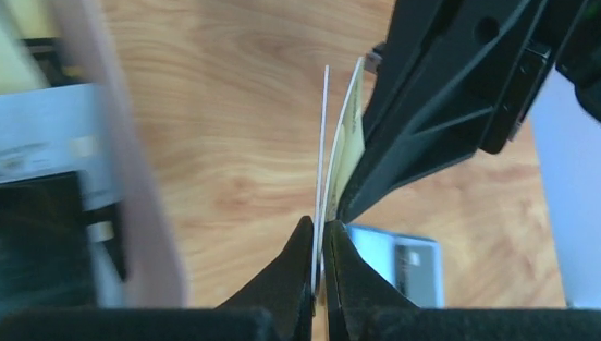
Which is at less depth: the spot at pixel (229, 39) or the spot at pixel (186, 244)? Reply in plain English.
Answer:
Pretty sure it's the spot at pixel (186, 244).
how far past the spot at pixel (278, 10) is the spot at pixel (485, 195), depth-wise
Reply in plain English.
Answer:
Depth difference is 24.7 cm.
Has the spot at pixel (108, 204) got more than 30 cm of space between it and the camera?
Answer:
No.
If you measured from the camera, would the spot at pixel (180, 17) or the spot at pixel (260, 28) be closer? Reply in plain English.
Answer:
The spot at pixel (180, 17) is in front.
